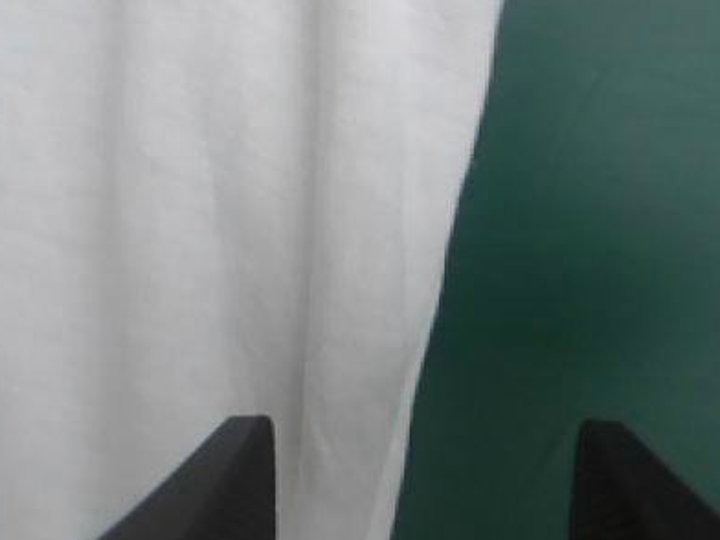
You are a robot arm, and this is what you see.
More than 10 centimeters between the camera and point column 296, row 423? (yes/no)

yes

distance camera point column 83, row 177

Point column 83, row 177 sits about 16.0 centimeters away.

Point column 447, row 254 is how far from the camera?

15.8 centimeters from the camera.

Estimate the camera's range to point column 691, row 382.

Approximately 15.9 centimeters.

